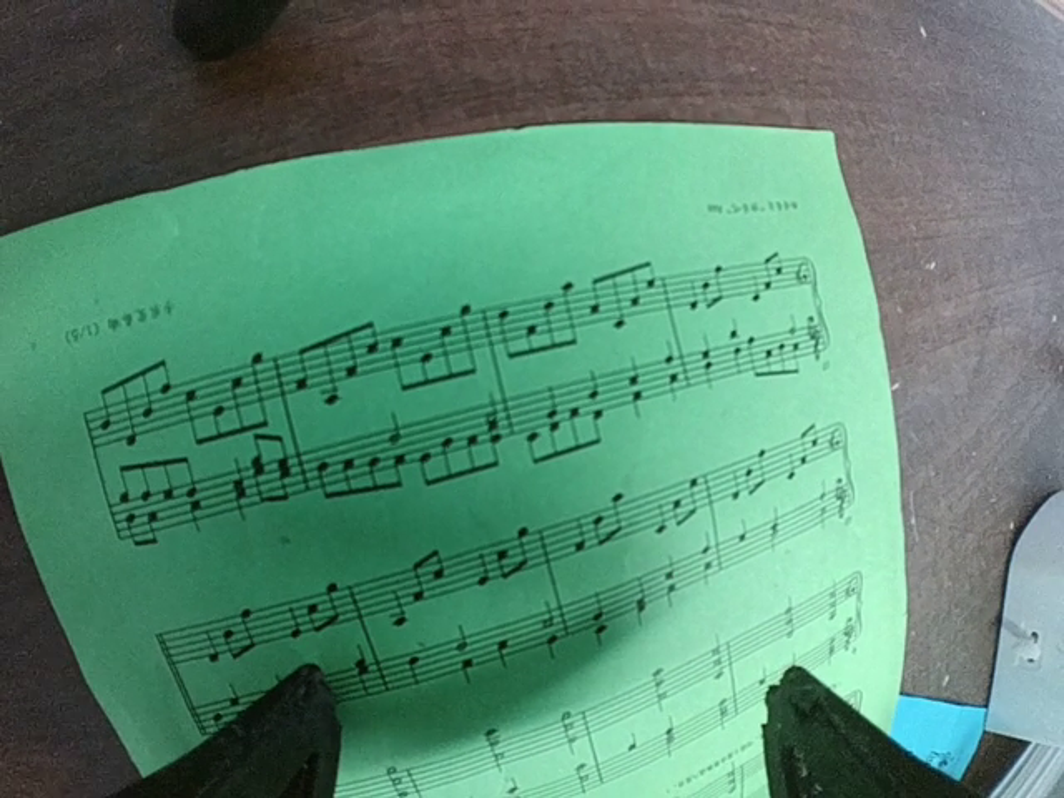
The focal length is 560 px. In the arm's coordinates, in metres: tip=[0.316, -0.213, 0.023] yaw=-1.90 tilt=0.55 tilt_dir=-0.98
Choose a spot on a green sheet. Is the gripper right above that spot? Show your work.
Green sheet: pixel (501, 428)
Going straight down, the gripper lands at: (526, 673)
Gap right in the image ≈ -0.005 m
Gap up in the image ≈ 0.051 m
Image right, in the arm's axes = (cos(yaw), sin(yaw)) = (cos(-1.90), sin(-1.90)) = (-0.323, -0.946)
Image up, in the arm's axes = (-sin(yaw), cos(yaw)) = (0.946, -0.323)
Move = gap right × image right + gap up × image up = -0.005 × (-0.323, -0.946) + 0.051 × (0.946, -0.323) = (0.050, -0.012) m
Target = tip + move = (0.316, -0.213) + (0.050, -0.012) = (0.366, -0.225) m
Distance to move = √(0.050² + (-0.012)²) = 0.051 m
Lined up (within 0.02 m)? 0.051 ≥ 0.02, so no
